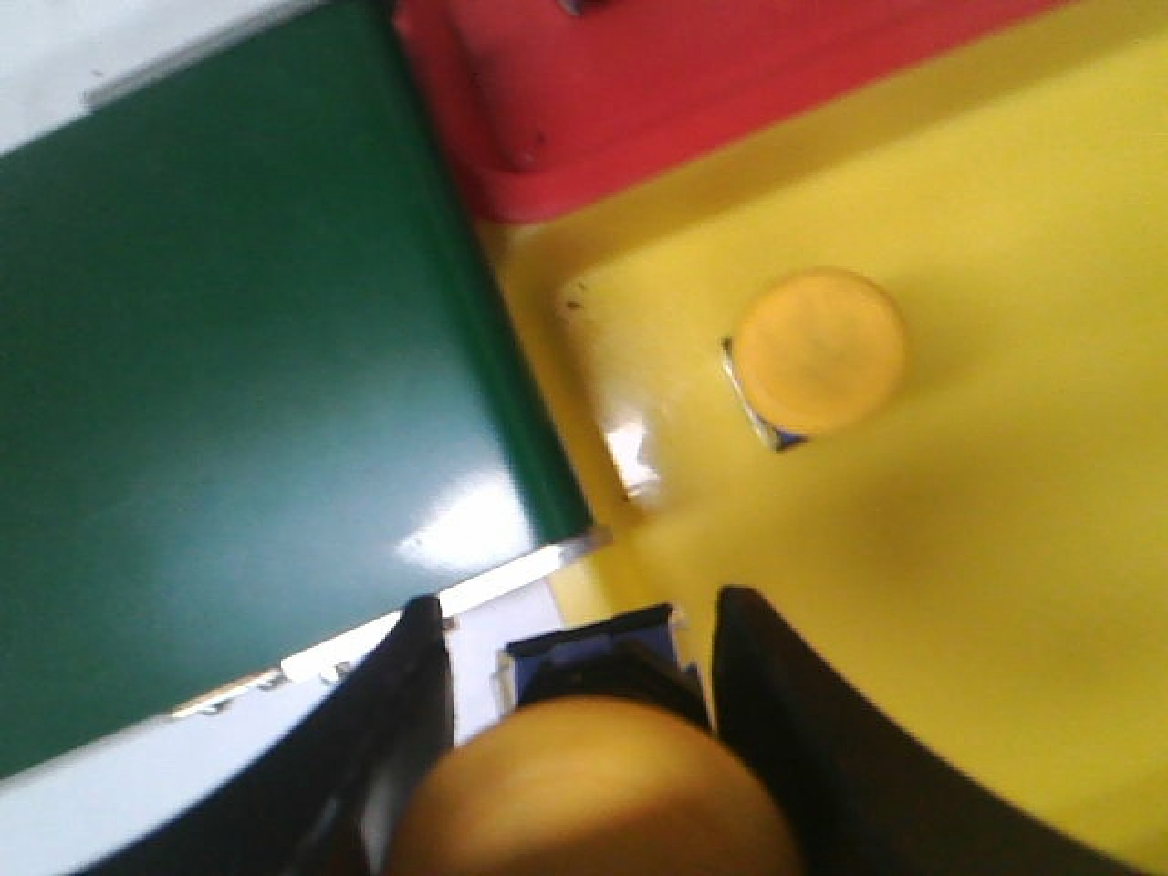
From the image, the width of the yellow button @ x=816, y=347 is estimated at 3.7 cm.
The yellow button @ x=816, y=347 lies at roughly 19.8 cm from the camera.
